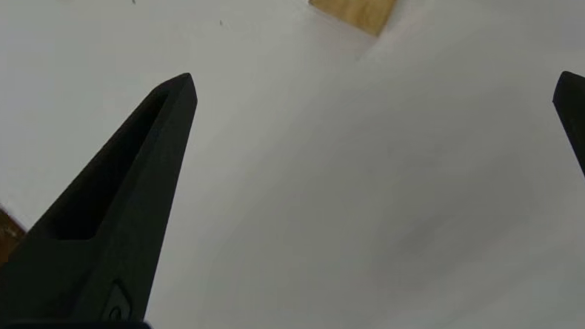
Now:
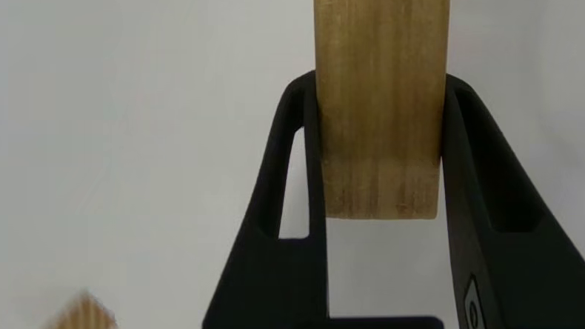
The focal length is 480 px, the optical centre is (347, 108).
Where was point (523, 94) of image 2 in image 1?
out of view
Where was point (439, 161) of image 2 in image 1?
on the gripper
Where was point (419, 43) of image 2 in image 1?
moved
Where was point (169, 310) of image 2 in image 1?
out of view
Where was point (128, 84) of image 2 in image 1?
out of view
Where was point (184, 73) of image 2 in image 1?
out of view
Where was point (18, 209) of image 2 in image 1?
out of view
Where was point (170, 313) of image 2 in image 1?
out of view
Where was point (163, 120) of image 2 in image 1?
out of view
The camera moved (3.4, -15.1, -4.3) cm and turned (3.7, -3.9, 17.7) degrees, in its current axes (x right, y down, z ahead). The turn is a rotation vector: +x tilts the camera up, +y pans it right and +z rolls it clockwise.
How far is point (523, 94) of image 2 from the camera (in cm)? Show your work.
Match in image 1: out of view, so can't triangulate
Estimated depth: about 20.2 cm
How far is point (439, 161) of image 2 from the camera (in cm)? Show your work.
Match in image 1: it moves with the camera, so can't triangulate
Estimated depth: about 11.3 cm
